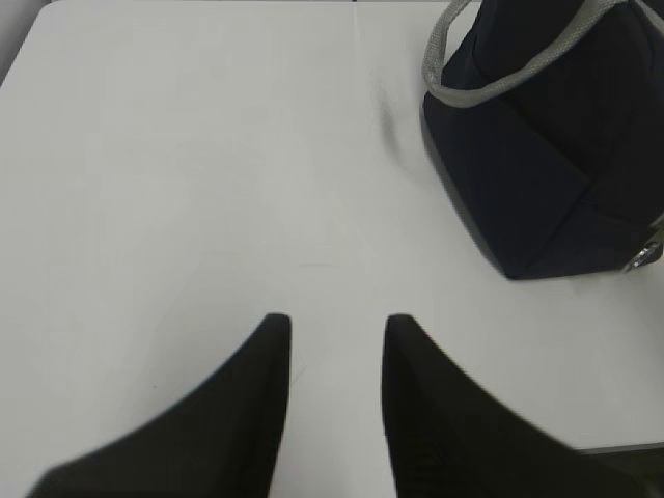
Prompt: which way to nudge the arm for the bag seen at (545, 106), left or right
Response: Right.

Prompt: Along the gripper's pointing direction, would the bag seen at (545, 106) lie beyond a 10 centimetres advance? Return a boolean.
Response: True

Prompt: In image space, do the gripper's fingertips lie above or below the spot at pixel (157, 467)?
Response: Above.

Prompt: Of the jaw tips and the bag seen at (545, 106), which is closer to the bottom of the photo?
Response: The jaw tips.

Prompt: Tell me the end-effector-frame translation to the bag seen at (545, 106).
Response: 14.3 centimetres right, then 3.0 centimetres up, then 26.4 centimetres forward.

